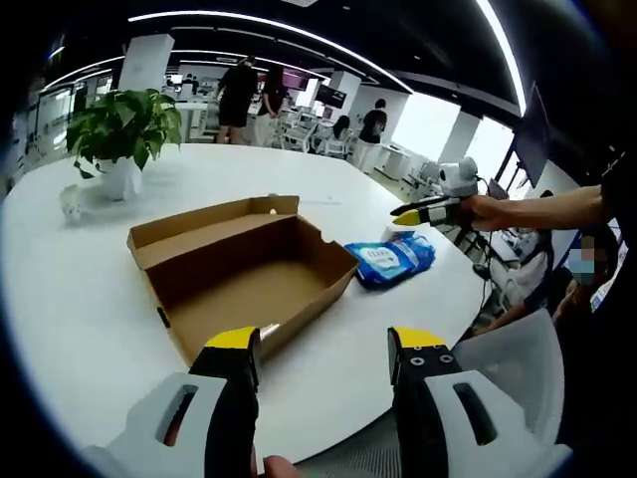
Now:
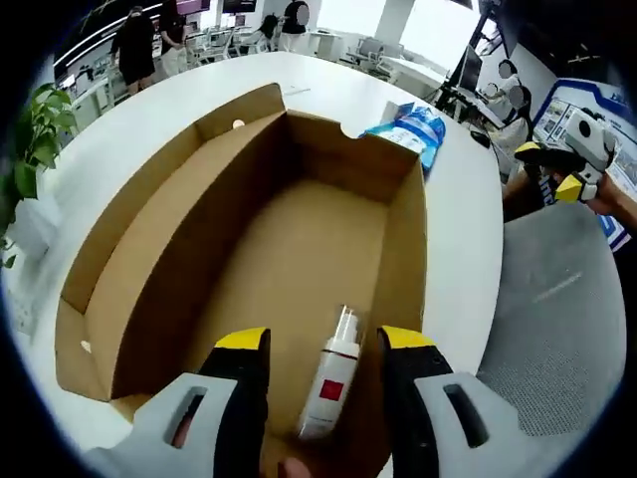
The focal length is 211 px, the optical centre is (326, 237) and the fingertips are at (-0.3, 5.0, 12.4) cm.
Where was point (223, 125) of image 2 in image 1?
[265, 208]
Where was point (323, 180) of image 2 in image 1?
[306, 264]
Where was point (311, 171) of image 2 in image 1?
[305, 257]
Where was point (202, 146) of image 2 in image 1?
[248, 215]
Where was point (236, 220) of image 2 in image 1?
[248, 260]
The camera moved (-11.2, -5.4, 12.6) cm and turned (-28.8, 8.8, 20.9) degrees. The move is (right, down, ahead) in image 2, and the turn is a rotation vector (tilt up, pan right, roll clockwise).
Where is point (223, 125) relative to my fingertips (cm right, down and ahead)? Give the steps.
Match in image 1: (265, 208)
Lens distortion: too large to triangulate
Depth by eye ≈ 22.7 cm
Right of the camera ≈ -13.7 cm
Down from the camera ≈ -14.9 cm
Offset = (right, down, depth) - fingertips = (-13.7, -14.9, 22.7) - (-0.3, 5.0, 12.4) = (-13.4, -19.9, 10.3) cm
Between the fingers? no
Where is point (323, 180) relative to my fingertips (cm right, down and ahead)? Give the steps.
Match in image 1: (306, 264)
Lens distortion: small
Without the rotation = (306, 264) rotated by (28.8, -8.8, -20.9) degrees = (262, 168)
Shift in x = 262 - 323 = -61 px
Pixels from centre = 262 - 326 = -64 px
Depth = (focal length · move right - pixels from centre · move ahead) / shift = (211 · (-11.2) - (-64) · 12.6) / (-61) = (-2363.2 - (-806.4)) / (-61) = -1556.8 / (-61) = 25.5 cm
Right of the camera ≈ -0.3 cm
Down from the camera ≈ -7.0 cm
Offset = (right, down, depth) - fingertips = (-0.3, -7.0, 25.5) - (-0.3, 5.0, 12.4) = (0.0, -12.0, 13.1) cm
Between the fingers? no
